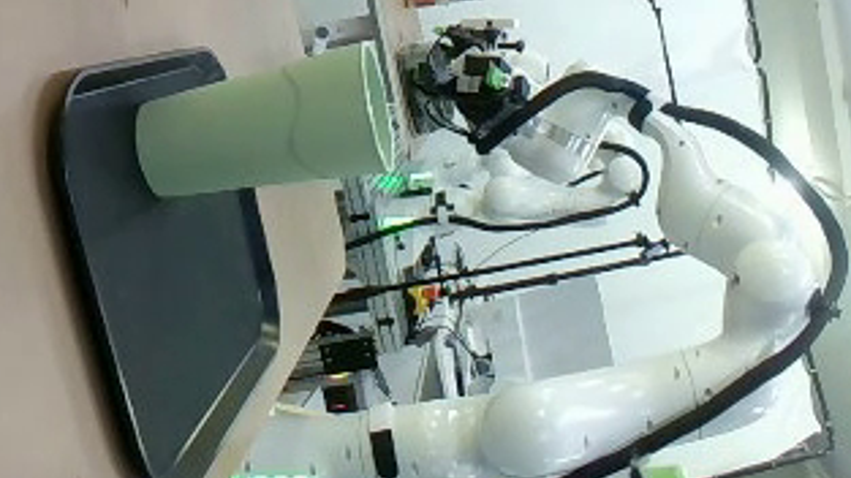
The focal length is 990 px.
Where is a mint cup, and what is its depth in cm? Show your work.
Location: (311, 120)
Endpoints: (256, 74), (270, 182)
Size in pixels = √((270 − 256)² + (182 − 74)²) = 109 px
Actual size ≈ 6.9 cm
Depth = focal length × actual size / size in pixels = 990 × 6.9 / 109 = 62.7 cm
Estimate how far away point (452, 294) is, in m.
2.84
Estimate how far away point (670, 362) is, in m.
1.06
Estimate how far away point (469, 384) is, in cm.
285.8
